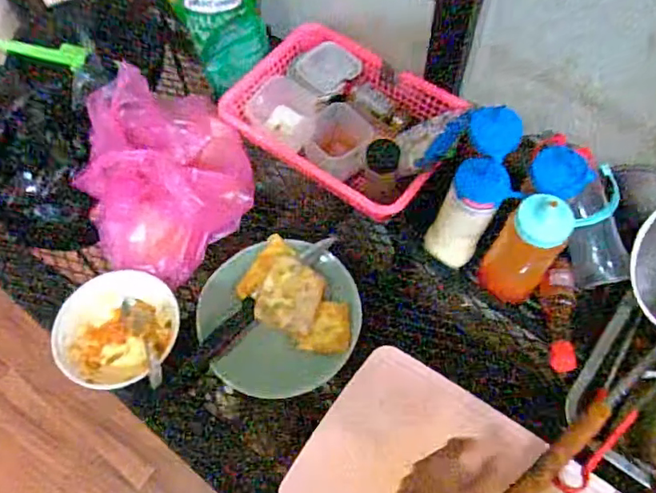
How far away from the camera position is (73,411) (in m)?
1.461

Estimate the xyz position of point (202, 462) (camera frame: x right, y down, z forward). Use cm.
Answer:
(-14.6, 25.1, 61.9)

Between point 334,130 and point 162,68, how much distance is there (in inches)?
13.03

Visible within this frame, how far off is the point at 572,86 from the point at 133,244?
1.931ft

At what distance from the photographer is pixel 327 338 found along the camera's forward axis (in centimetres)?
67.4

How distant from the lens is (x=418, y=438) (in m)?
0.644

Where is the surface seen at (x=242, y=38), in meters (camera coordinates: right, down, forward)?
(-0.126, -0.308, 0.792)

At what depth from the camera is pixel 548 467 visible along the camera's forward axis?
51.9 cm

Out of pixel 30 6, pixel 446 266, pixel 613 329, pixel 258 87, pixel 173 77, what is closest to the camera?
pixel 613 329

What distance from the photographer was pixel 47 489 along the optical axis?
1.379 metres

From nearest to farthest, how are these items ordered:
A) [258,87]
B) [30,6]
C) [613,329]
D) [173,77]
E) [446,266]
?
[613,329] → [446,266] → [258,87] → [173,77] → [30,6]

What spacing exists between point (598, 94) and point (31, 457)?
153.2 cm

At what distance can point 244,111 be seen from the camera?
775mm

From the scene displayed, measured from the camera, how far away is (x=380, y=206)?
723mm

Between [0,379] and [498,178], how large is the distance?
1.491 m

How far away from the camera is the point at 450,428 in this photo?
643 millimetres

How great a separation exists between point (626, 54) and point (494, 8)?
0.165 metres

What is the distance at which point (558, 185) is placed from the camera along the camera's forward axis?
0.568 m

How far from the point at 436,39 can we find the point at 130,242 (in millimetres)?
490

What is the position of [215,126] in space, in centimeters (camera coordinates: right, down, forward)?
(-15.9, -17.0, 75.5)

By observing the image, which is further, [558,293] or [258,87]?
[258,87]

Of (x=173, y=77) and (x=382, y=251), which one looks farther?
(x=173, y=77)

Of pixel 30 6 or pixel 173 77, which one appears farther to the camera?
pixel 30 6
